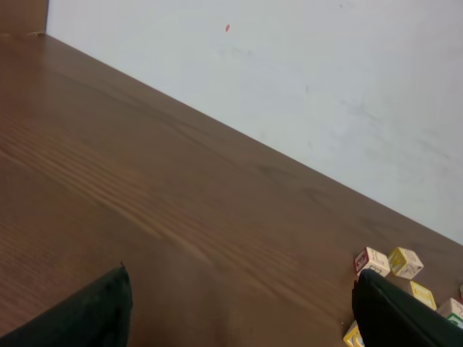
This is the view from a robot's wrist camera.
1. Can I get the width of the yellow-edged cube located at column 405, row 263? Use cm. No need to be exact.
Width-wise, the yellow-edged cube located at column 405, row 263 comes in at 4 cm.
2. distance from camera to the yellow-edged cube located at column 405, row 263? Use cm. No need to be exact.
The depth at the yellow-edged cube located at column 405, row 263 is 42 cm.
